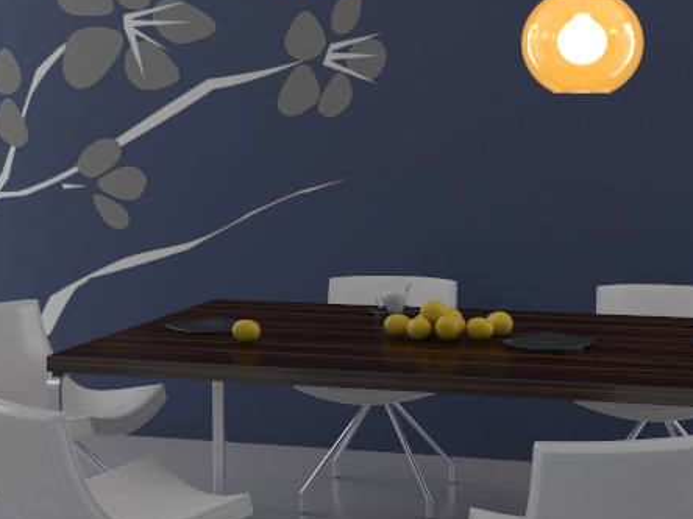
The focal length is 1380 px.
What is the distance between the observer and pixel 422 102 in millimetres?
5743

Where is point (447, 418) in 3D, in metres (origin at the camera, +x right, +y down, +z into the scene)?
(0.43, 0.67, 5.86)

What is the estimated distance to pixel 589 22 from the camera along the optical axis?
3821 millimetres

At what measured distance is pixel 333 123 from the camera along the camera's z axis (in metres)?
5.88

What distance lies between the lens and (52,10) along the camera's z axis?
6259 millimetres

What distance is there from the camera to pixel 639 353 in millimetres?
3926

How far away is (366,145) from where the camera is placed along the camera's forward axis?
585 cm

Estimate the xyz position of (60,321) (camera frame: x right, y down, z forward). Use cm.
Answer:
(-128, 27, 642)

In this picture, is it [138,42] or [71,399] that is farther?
[138,42]

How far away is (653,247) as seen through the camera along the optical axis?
18.0 feet

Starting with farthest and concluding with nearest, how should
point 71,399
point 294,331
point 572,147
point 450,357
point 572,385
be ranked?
point 572,147 → point 71,399 → point 294,331 → point 450,357 → point 572,385

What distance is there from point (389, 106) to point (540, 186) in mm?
725

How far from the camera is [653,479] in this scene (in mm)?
2825

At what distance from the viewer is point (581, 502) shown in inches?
112

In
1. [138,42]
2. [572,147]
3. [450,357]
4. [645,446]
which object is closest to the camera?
[645,446]

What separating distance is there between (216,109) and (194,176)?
0.31 m

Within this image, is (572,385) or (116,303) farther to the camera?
(116,303)

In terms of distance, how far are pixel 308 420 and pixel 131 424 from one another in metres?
1.51

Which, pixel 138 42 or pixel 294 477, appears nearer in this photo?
pixel 294 477

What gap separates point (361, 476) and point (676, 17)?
7.28 ft

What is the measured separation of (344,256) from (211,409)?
3.05 feet

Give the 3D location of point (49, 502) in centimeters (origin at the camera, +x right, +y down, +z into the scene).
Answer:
(-68, 55, 329)

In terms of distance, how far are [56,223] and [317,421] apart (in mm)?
1490
